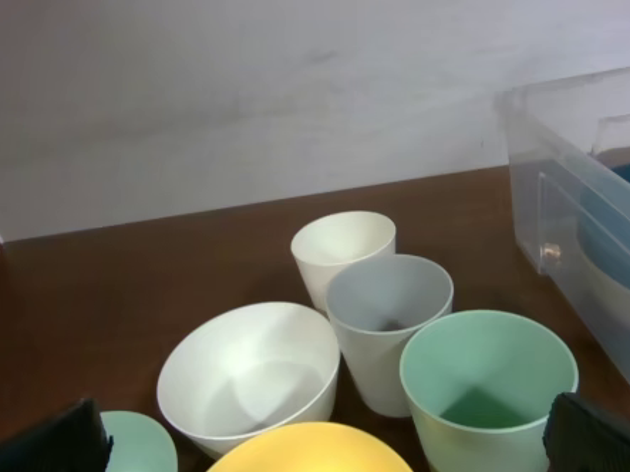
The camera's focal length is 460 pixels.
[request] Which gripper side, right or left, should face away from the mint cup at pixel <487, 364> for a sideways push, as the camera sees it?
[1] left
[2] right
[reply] 1
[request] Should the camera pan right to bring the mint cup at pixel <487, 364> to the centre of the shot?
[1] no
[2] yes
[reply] 2
